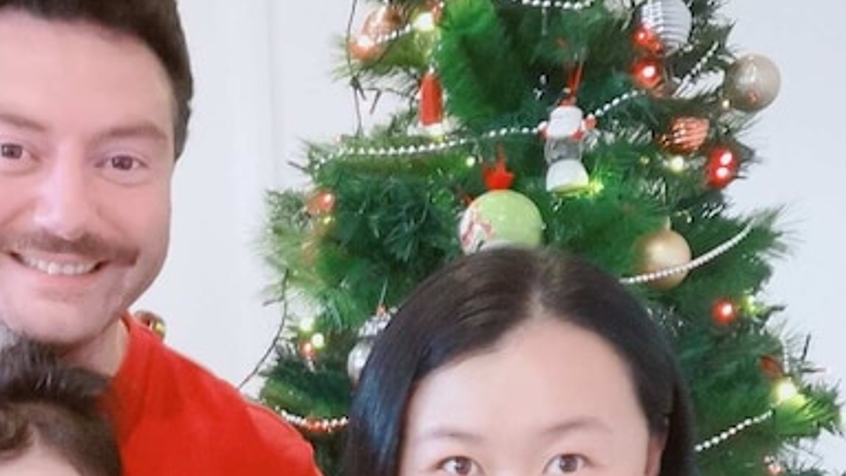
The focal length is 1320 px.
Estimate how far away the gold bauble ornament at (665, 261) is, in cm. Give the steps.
Edge pixels: (665, 225), (665, 289)
Actual size: about 8.9 cm
Size in pixels = 289 - 225 = 64 px
Depth = focal length * actual size / size in pixels = 1320 * 8.9 / 64 = 183.6 cm
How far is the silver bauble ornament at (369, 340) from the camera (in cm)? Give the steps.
Edge pixels: (384, 306), (348, 376)
Actual size: about 11.2 cm
Size in pixels = sqrt((384 - 348)^2 + (376 - 306)^2) = 79 px
Depth = focal length * actual size / size in pixels = 1320 * 11.2 / 79 = 187.1 cm
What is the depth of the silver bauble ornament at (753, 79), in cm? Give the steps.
Edge pixels: (753, 53), (753, 113)
Actual size: about 9.3 cm
Size in pixels = 113 - 53 = 60 px
Depth = focal length * actual size / size in pixels = 1320 * 9.3 / 60 = 204.6 cm
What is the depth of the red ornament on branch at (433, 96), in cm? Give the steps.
Edge pixels: (430, 71), (432, 128)
Actual size: about 8.3 cm
Size in pixels = sqrt((432 - 430)^2 + (128 - 71)^2) = 57 px
Depth = focal length * actual size / size in pixels = 1320 * 8.3 / 57 = 192.2 cm
